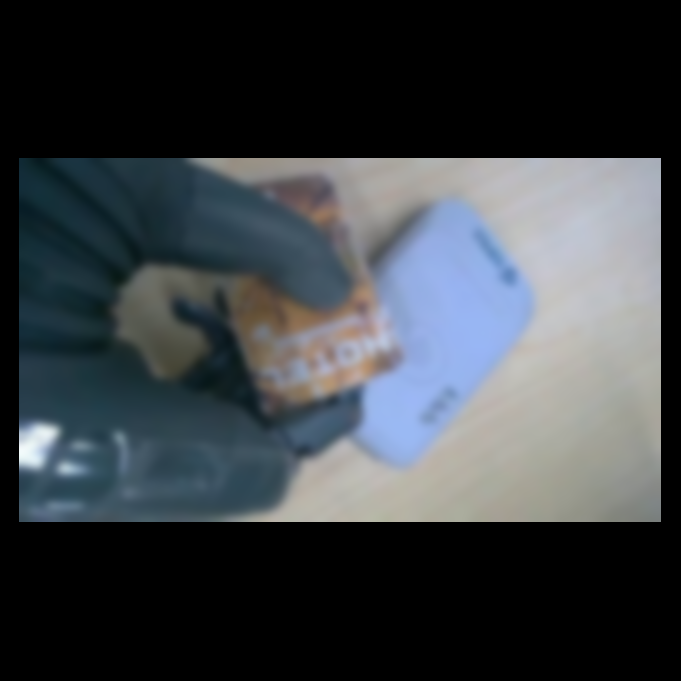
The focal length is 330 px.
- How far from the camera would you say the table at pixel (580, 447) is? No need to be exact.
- 24 centimetres.
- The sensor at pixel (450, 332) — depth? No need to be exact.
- 16 centimetres.
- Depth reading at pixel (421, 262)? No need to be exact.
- 16 centimetres.
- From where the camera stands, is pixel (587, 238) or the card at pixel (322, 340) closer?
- The card at pixel (322, 340).
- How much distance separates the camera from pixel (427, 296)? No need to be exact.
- 16 centimetres.
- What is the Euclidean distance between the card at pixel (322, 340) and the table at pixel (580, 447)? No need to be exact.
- 23 centimetres.
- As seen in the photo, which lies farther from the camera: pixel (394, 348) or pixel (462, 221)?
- Pixel (462, 221).
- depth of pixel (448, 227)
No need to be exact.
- 16 centimetres.
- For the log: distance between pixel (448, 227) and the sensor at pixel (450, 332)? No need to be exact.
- 5 centimetres.
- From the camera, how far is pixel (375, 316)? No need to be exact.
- 13 centimetres.
